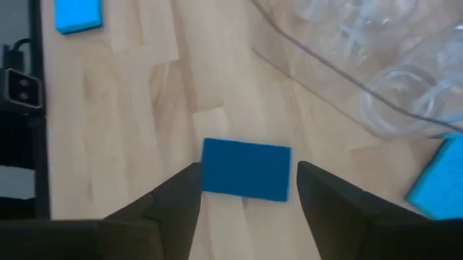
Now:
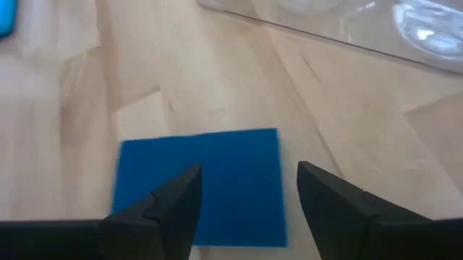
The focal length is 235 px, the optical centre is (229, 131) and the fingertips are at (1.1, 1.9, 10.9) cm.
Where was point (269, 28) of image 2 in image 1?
[295, 82]
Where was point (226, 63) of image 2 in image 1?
[266, 99]
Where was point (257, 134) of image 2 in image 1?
[281, 149]
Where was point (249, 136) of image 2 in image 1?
[276, 150]
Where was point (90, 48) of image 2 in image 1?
[171, 60]
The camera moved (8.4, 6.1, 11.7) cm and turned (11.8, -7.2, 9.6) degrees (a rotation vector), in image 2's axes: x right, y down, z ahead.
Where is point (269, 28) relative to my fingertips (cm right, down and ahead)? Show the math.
In image 1: (295, 82)
Lens distortion: small
Without the rotation = (295, 82) rotated by (-11.8, 7.2, -9.6) degrees = (321, 117)
Parallax in y = 117 − 28 = 89 px
Pixels from centre = 117 − 131 = -14 px
Depth = (focal length × move down − pixels from centre × move ahead) ÷ parallax = (235 × 6.1 − (-14) × 11.7) ÷ 89 = (1433.5 − (-163.8)) ÷ 89 = 1597.3 ÷ 89 = 17.9 cm
Right of the camera = (x − centre x) × depth ÷ focal length = (269 − 229) × 17.9 ÷ 235 = 3.0 cm
Down from the camera = (y − centre y) × depth ÷ focal length = (28 − 131) × 17.9 ÷ 235 = -7.8 cm
Offset = (right, down, depth) − fingertips = (3.0, -7.8, 17.9) − (1.1, 1.9, 10.9) = (1.9, -9.7, 7.0) cm
Between the fingers? no
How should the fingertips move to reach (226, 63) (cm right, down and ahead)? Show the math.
In image 1: (266, 99)
Lens distortion: small
Without the rotation = (266, 99) rotated by (-11.8, 7.2, -9.6) degrees = (295, 139)
Parallax in y = 139 − 63 = 76 px
Pixels from centre = 139 − 131 = 8 px
Depth = (focal length × move down − pixels from centre × move ahead) ÷ parallax = (235 × 6.1 − 8 × 11.7) ÷ 76 = (1433.5 − 93.6) ÷ 76 = 1339.9 ÷ 76 = 17.6 cm
Right of the camera = (x − centre x) × depth ÷ focal length = (226 − 229) × 17.6 ÷ 235 = -0.2 cm
Down from the camera = (y − centre y) × depth ÷ focal length = (63 − 131) × 17.6 ÷ 235 = -5.1 cm
Offset = (right, down, depth) − fingertips = (-0.2, -5.1, 17.6) − (1.1, 1.9, 10.9) = (-1.3, -7.0, 6.7) cm
Between the fingers? no
